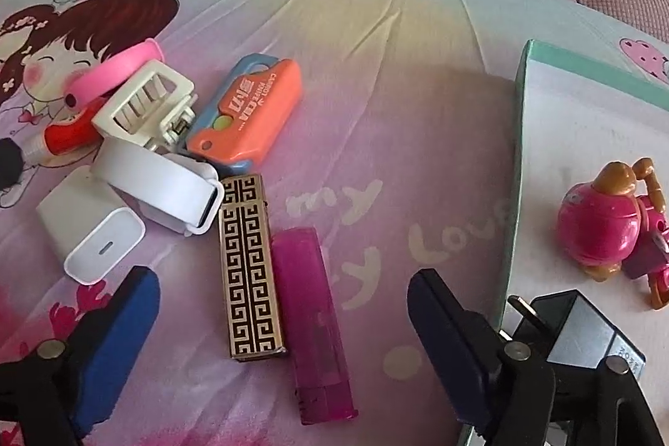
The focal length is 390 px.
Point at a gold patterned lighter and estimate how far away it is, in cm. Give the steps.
Pixel: (252, 267)
Edges: (222, 271), (271, 264)
Size in pixels = sqrt((271 - 222)^2 + (271 - 264)^2) = 49 px
True size ≈ 2.0 cm
Depth = focal length * true size / size in pixels = 390 * 2.0 / 49 = 15.9 cm
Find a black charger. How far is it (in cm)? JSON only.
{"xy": [580, 329], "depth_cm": 8.3}
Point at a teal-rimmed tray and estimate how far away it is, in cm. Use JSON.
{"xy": [521, 164], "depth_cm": 13.3}
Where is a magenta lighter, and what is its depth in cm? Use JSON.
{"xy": [317, 333], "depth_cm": 13.2}
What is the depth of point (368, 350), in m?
0.13
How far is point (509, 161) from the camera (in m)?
0.17
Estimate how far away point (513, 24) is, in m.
0.23
